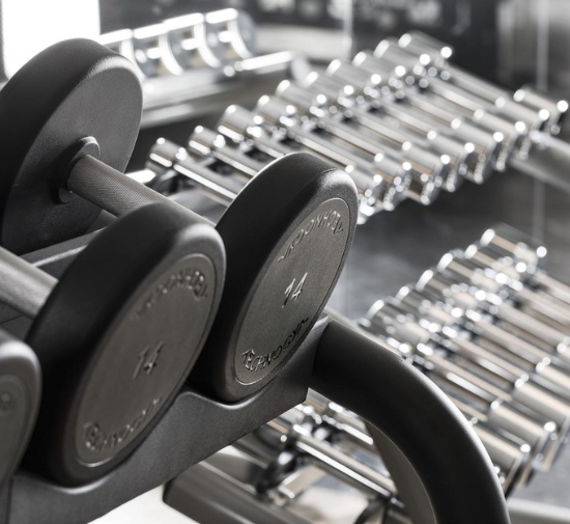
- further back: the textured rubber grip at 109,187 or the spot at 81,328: The textured rubber grip at 109,187
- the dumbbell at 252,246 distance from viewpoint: 933 mm
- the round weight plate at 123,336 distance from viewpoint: 866 mm
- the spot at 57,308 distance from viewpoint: 877 mm
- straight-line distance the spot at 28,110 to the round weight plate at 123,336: 242 mm
